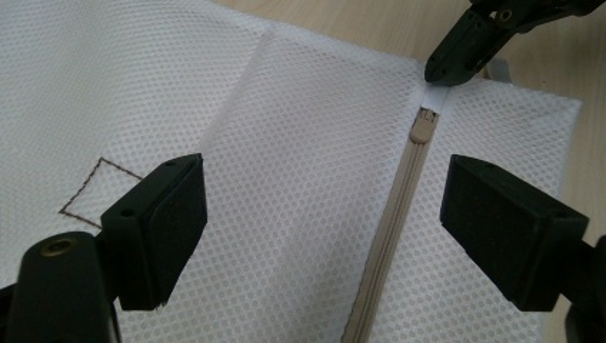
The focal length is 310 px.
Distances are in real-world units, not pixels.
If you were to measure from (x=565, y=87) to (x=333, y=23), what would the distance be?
0.516 feet

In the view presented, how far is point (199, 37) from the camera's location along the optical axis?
0.688 feet

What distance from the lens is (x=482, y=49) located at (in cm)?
15.7

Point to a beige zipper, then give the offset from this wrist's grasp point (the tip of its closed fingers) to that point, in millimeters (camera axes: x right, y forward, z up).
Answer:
(400,193), offset (43, 55, -10)

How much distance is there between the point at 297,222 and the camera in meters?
0.159

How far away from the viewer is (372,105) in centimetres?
19.0

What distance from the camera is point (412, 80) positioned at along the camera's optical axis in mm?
198

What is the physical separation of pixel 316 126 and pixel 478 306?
0.123 meters

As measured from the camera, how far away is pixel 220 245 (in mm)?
153

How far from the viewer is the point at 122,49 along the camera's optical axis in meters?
0.206

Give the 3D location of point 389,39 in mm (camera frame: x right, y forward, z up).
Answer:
(59, 213, 91)

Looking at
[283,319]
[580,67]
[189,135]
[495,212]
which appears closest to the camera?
[495,212]

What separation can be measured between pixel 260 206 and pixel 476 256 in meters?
0.104

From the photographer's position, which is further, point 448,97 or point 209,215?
point 448,97

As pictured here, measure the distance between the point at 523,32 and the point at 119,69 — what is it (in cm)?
23.2

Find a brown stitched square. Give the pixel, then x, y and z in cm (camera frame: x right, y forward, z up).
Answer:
[93,189], at (-11.3, 16.5, -0.9)

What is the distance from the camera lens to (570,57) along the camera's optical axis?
0.683 ft

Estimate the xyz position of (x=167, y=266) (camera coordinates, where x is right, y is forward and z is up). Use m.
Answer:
(-0.033, 0.075, -0.023)

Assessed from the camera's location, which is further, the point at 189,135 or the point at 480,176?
the point at 189,135
